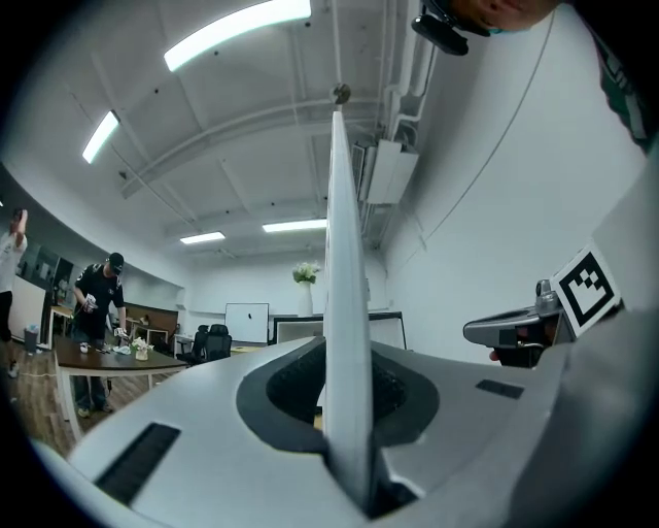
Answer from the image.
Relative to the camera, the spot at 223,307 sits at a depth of 3.5 metres.
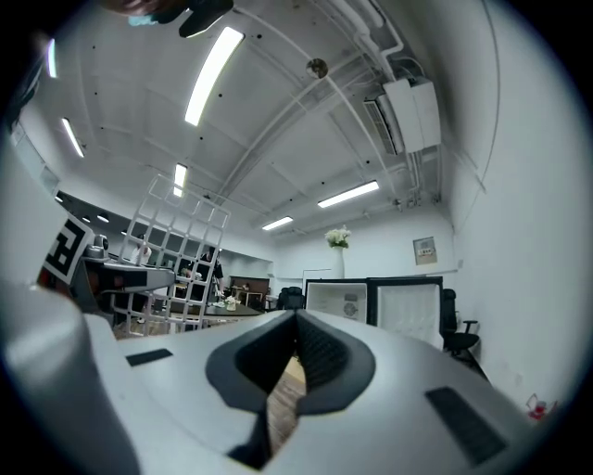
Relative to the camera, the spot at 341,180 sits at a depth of 2.9 metres.
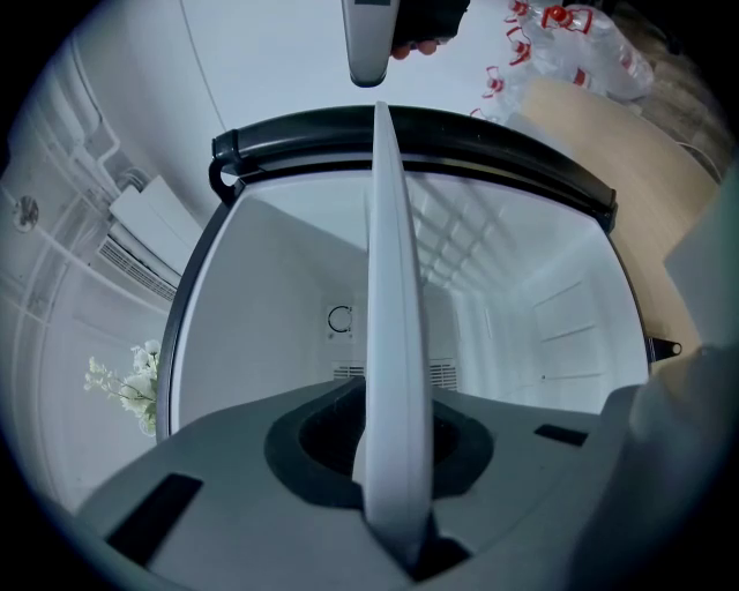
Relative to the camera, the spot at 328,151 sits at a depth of 0.1 metres.
